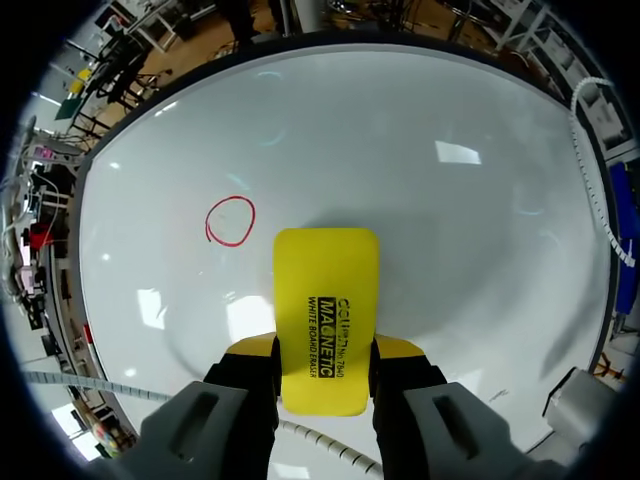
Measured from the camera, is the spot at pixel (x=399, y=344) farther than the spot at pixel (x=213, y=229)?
Nope
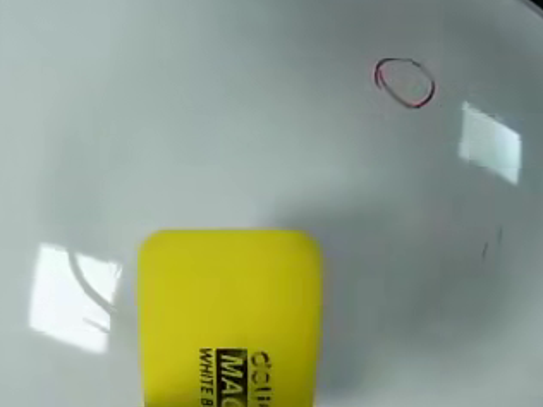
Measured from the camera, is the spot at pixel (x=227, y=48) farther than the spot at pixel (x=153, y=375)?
Yep
